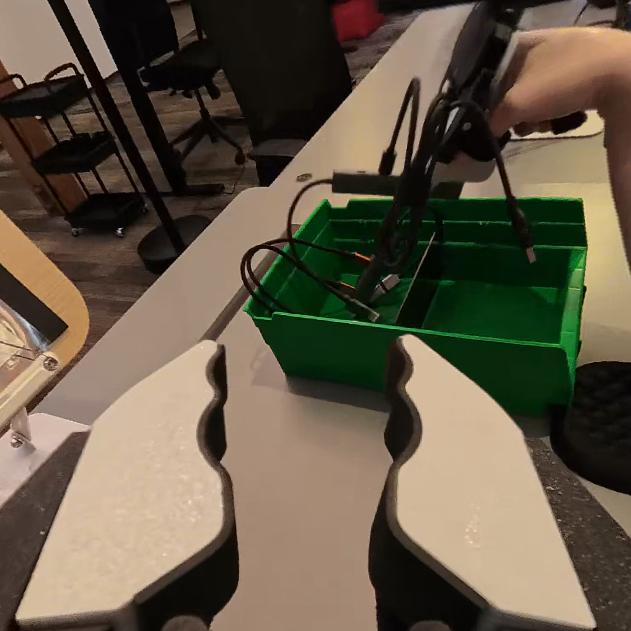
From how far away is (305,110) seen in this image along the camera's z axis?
1.53 meters

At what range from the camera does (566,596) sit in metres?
0.06

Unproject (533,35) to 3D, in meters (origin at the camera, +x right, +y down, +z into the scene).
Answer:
(0.158, -0.199, 0.377)

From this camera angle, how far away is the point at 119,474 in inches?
3.09

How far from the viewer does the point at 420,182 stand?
41.5 centimetres

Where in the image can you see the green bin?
(474, 361)

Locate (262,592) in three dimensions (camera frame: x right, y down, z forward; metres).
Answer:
(-0.043, 0.218, 0.343)

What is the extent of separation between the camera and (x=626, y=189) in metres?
0.37

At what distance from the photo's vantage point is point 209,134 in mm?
3272

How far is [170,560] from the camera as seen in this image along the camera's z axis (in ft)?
0.21

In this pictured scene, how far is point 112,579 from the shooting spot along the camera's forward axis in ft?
0.20
